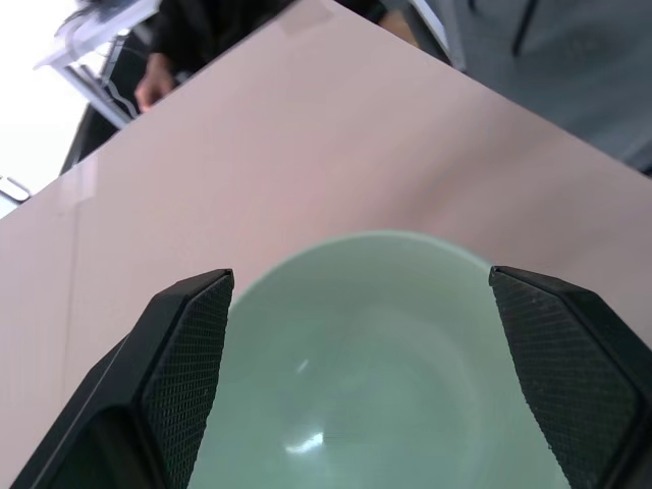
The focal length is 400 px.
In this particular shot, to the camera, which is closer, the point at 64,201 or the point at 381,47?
the point at 381,47

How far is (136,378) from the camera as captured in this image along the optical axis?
0.06 metres

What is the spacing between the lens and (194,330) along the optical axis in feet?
0.24

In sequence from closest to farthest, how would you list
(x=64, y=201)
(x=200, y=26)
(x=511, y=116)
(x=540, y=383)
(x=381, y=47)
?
(x=540, y=383) → (x=511, y=116) → (x=381, y=47) → (x=64, y=201) → (x=200, y=26)

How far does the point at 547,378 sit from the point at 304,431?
0.12m

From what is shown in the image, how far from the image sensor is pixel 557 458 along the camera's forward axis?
0.08m

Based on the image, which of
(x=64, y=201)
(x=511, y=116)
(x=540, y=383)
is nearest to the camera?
(x=540, y=383)

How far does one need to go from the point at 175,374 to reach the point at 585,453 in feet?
0.23

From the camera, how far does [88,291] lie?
1.242ft

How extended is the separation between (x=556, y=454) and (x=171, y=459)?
70 millimetres

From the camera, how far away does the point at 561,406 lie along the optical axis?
0.238 ft

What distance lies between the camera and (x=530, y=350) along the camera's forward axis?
3.30 inches

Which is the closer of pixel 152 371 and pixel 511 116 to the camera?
pixel 152 371

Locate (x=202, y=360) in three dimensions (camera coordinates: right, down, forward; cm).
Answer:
(-2.4, 2.2, 7.8)

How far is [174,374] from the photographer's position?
0.07 metres

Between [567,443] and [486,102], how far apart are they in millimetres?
256

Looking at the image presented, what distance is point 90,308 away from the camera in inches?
14.26

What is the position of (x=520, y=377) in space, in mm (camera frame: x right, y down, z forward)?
(44, 30, 90)

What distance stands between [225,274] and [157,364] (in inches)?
1.58

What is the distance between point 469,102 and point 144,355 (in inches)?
11.18

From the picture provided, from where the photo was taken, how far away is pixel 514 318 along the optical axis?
0.09 metres

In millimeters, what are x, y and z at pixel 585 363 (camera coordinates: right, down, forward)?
(43, 19, 66)
